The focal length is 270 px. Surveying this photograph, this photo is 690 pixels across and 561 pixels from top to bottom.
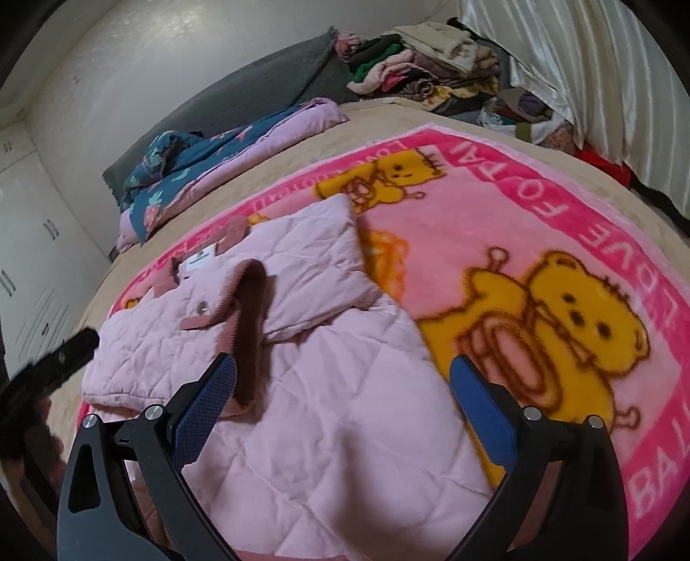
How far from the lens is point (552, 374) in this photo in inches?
5.07

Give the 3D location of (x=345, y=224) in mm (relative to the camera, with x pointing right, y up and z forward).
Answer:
(2, 65, 286)

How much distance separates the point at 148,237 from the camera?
107.9 centimetres

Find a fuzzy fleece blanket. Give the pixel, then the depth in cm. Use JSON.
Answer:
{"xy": [538, 207], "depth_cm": 24.7}

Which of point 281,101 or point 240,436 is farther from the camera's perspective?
point 281,101

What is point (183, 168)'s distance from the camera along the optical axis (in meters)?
1.128

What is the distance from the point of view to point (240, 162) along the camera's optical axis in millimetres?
1004

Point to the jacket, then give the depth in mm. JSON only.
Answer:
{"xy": [328, 388], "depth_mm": 172}

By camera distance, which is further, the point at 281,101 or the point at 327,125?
the point at 281,101

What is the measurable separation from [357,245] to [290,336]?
11.5 centimetres

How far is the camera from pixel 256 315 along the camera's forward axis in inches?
8.95

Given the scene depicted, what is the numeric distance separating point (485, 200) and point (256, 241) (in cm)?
30.0

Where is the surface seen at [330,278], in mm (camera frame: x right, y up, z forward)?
(-12, 4, 234)

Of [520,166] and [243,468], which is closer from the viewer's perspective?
[243,468]

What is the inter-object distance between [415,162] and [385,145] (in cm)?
16.6

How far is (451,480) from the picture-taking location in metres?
0.101

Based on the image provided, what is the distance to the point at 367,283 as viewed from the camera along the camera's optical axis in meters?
0.233

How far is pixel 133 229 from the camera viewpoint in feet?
3.587

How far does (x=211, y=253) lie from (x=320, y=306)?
310mm
